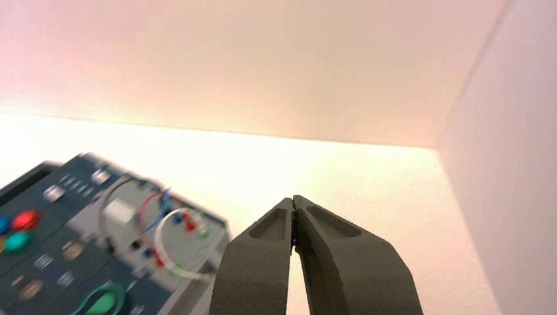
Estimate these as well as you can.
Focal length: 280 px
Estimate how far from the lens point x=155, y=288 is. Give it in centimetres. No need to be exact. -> 33 centimetres
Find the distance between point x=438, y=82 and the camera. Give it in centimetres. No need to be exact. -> 51 centimetres
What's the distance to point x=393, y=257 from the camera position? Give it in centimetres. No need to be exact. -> 7 centimetres
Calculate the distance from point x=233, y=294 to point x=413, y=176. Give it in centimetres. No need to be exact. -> 56 centimetres
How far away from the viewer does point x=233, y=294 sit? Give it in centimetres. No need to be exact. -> 7 centimetres
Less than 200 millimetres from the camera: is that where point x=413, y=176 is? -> Nope
